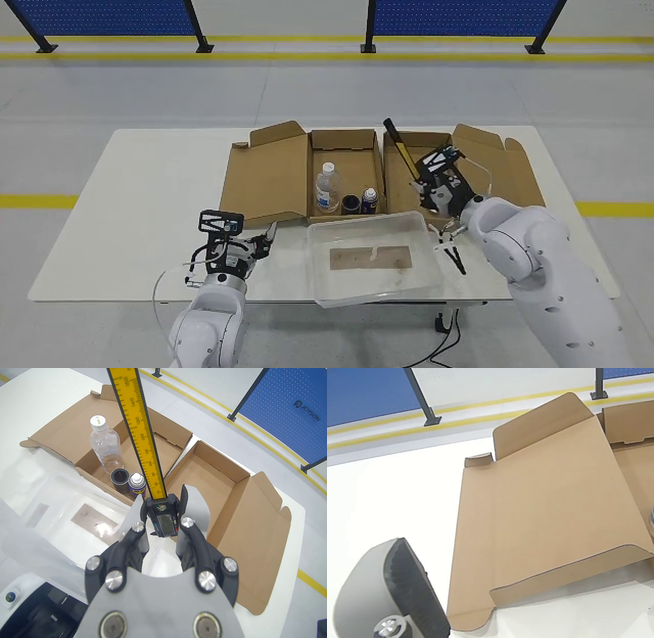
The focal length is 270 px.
Tell me the distance between the camera and the spot at (474, 633).
A. 151 mm B. 332 mm
-> B
Tell me the distance between the camera and the spot at (512, 434).
A. 529 mm B. 1164 mm C. 2559 mm
-> A
Tell me the distance between the camera and the spot at (438, 433).
A. 1275 mm B. 323 mm C. 642 mm D. 2533 mm
-> D
Tell me the distance between the camera and the spot at (426, 375).
A. 2445 mm B. 4040 mm
-> A
Tell me the distance between the camera and the spot at (505, 528).
A. 737 mm B. 416 mm C. 235 mm D. 133 mm
-> B
